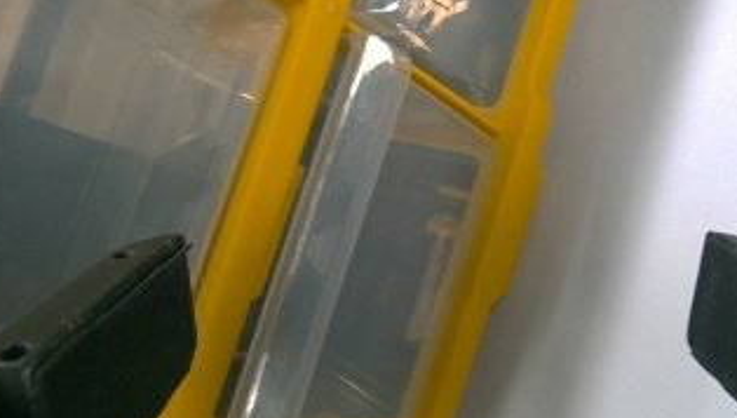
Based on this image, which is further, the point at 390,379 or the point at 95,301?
the point at 390,379

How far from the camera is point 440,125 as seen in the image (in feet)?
0.566

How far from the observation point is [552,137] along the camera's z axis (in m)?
0.207

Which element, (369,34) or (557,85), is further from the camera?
(557,85)

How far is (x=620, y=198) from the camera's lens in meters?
0.181

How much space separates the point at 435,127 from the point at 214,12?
0.078 m

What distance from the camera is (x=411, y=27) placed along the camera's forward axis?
14.6 centimetres

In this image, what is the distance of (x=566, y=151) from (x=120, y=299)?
0.576 feet

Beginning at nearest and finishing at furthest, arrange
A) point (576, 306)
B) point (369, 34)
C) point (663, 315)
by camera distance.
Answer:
point (369, 34)
point (663, 315)
point (576, 306)

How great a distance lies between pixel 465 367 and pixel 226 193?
0.374 ft

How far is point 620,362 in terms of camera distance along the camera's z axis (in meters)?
0.166

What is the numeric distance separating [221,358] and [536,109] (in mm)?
142

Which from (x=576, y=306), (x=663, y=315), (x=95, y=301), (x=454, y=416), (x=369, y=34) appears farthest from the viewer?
(x=454, y=416)

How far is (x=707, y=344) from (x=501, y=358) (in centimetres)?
12.9

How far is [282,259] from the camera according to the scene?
135mm

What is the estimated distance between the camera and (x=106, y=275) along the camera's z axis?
7.6cm

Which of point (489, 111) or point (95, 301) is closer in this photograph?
point (95, 301)

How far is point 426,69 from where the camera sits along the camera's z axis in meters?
0.166

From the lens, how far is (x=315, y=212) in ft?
0.439

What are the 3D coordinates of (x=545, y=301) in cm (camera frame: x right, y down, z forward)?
(6.7, 3.5, 19.0)

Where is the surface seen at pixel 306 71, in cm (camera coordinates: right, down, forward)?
(-1.6, -3.5, 13.3)

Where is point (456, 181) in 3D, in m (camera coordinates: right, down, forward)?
(0.032, -0.010, 0.183)

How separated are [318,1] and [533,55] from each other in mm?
99
